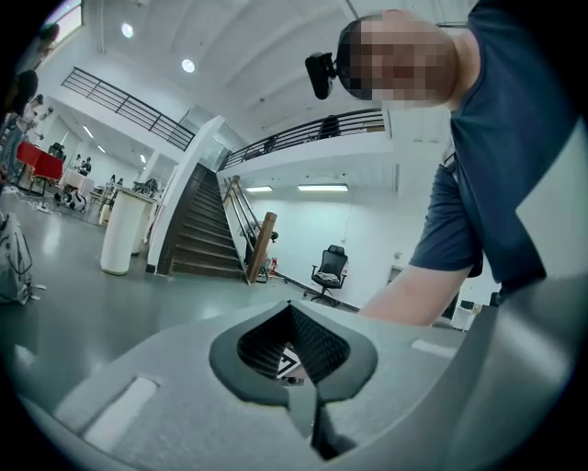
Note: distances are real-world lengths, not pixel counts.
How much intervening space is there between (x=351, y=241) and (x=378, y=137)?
1980mm

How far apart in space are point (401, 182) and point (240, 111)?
6.72 meters

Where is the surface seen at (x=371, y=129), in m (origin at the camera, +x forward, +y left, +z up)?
(2.003, -1.467, 1.946)

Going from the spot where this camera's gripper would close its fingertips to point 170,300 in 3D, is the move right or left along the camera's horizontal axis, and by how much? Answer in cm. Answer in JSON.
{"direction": "left", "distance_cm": 106.5}

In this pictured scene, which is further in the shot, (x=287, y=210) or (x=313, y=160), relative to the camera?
(x=287, y=210)

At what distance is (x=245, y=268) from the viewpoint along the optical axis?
2.49m

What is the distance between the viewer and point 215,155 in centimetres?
572.1

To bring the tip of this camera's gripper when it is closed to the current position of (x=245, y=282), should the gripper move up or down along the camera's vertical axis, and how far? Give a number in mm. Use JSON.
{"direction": "down", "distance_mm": 778}

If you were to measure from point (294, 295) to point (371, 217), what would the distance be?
2.20 m

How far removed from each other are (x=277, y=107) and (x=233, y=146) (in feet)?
8.57

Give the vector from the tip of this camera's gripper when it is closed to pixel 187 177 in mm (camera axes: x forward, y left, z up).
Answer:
(1176, 1192, 698)

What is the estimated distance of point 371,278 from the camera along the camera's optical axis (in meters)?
2.35

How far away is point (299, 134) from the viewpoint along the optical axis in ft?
9.65

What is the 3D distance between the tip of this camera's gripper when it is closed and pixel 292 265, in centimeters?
339.2

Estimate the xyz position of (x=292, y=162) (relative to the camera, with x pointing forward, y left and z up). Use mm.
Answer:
(2568, -1, 1422)

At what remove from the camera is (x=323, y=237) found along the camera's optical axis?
3168mm

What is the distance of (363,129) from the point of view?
2.18m

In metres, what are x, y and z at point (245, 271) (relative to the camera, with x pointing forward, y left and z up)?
(2.401, 0.851, -0.690)

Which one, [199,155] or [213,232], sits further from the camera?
[213,232]

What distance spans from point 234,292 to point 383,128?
3.57 meters

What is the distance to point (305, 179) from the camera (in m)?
3.51

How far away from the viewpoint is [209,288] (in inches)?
58.40

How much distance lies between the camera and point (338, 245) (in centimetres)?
292.3

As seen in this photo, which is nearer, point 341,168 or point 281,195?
point 341,168

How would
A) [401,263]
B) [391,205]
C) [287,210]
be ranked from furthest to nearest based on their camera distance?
[287,210]
[391,205]
[401,263]

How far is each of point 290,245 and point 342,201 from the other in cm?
170.4

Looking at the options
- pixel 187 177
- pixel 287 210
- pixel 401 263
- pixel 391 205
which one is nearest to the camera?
pixel 187 177
